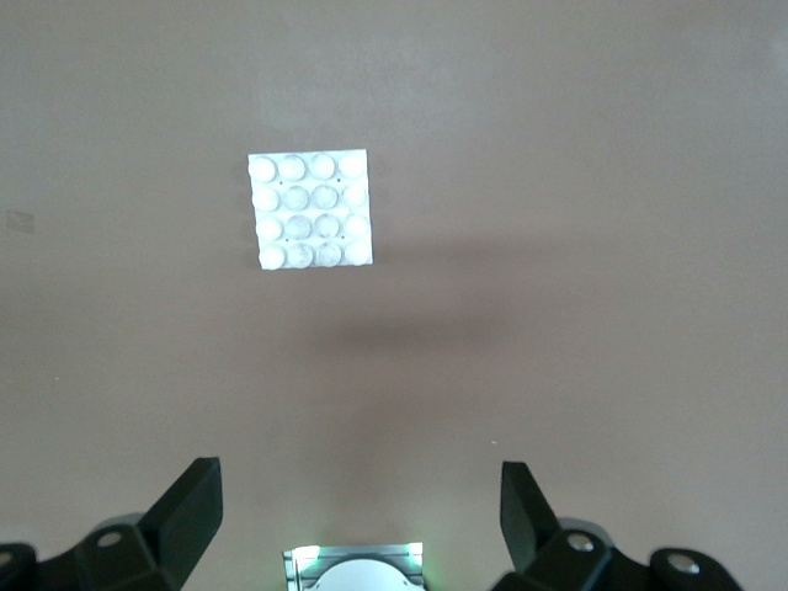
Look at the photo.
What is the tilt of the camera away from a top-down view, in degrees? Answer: 16
